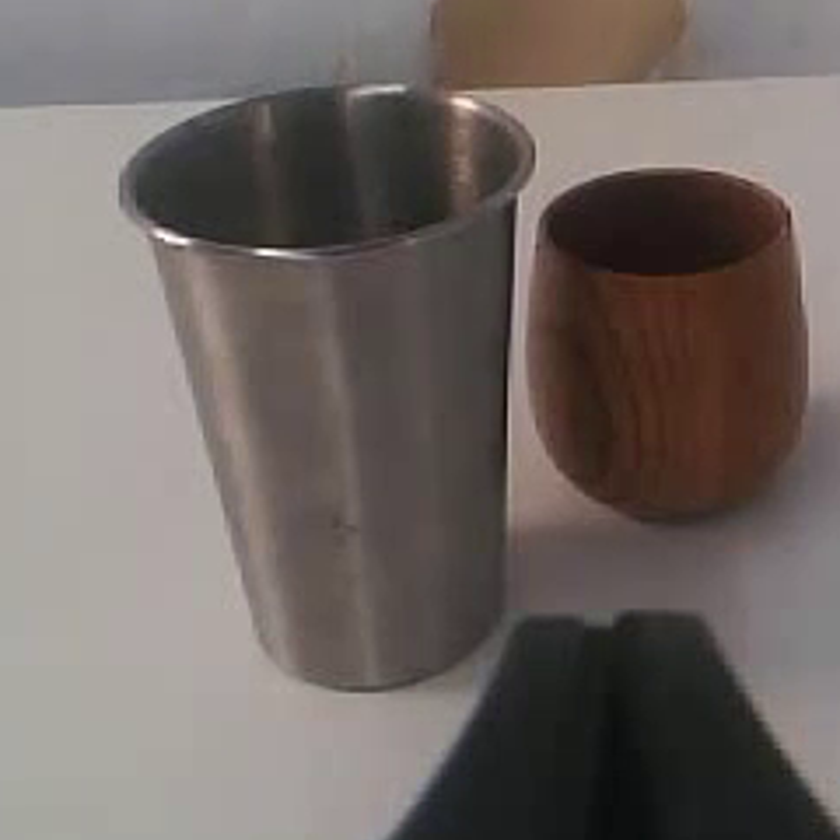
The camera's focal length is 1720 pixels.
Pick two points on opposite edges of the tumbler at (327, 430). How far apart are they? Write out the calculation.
Actual size ≈ 14.1 cm
Edge pixels: (327, 89), (327, 687)
Apparent size = 687 - 89 = 598 px
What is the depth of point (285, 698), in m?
0.406
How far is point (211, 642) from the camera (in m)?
0.424
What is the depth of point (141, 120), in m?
0.722
